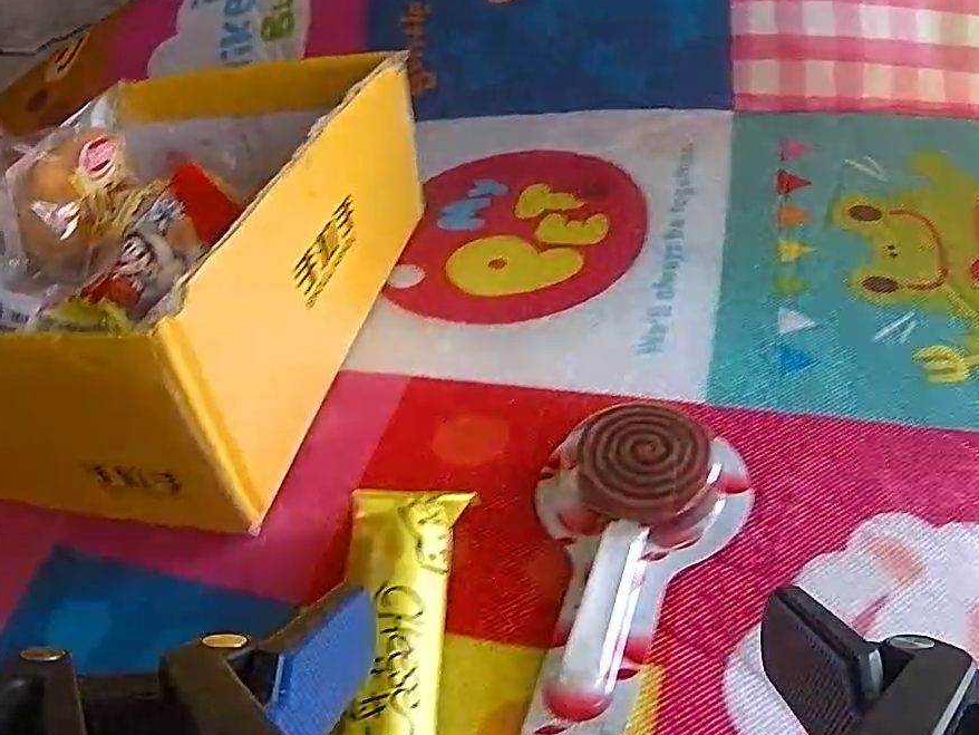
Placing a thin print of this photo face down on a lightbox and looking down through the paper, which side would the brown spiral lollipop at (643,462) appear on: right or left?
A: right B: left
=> B: left
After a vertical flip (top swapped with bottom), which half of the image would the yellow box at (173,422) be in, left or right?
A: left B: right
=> A: left
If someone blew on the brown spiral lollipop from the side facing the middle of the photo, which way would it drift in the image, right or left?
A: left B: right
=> B: right
